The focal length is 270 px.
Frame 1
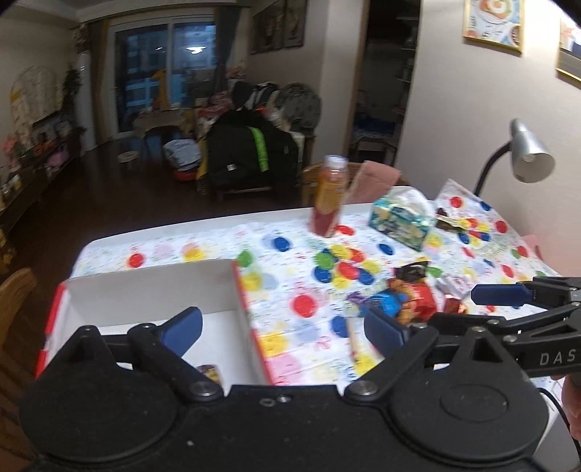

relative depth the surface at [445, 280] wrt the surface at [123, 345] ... 40.8cm
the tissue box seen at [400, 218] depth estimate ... 61.0cm
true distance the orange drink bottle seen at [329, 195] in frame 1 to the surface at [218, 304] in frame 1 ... 32.2cm
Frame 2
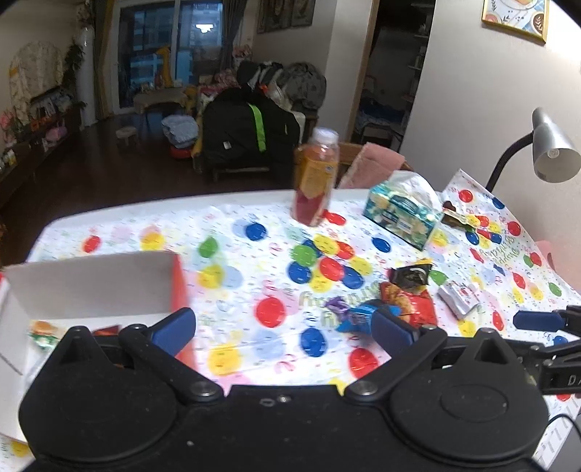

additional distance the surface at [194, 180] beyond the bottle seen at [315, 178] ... 157.0cm
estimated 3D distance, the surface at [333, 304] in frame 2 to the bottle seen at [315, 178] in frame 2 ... 22.1cm
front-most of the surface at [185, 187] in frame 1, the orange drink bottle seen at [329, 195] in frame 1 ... the orange drink bottle seen at [329, 195] in frame 1
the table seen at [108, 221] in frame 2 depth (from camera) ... 46.5cm
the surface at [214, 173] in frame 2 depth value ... 198.3cm
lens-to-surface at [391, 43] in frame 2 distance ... 293.0cm
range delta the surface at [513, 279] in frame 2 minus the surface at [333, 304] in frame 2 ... 8.0cm
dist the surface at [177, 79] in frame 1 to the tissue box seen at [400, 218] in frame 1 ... 465.1cm
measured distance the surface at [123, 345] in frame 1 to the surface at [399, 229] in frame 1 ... 64.2cm
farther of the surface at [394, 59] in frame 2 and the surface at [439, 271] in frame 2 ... the surface at [394, 59] in frame 2
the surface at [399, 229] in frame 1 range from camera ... 62.2cm
